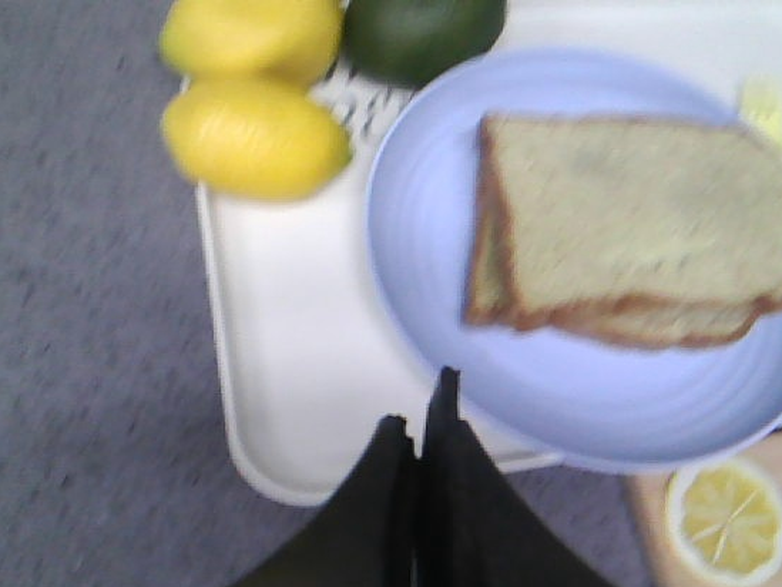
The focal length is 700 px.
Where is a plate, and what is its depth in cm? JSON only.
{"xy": [618, 409], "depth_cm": 32.0}
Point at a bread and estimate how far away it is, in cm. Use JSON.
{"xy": [618, 217], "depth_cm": 29.8}
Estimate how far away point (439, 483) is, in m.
0.10
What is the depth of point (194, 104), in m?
0.30
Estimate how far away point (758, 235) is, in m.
0.30
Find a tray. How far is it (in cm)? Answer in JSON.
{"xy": [314, 359], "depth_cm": 32.0}
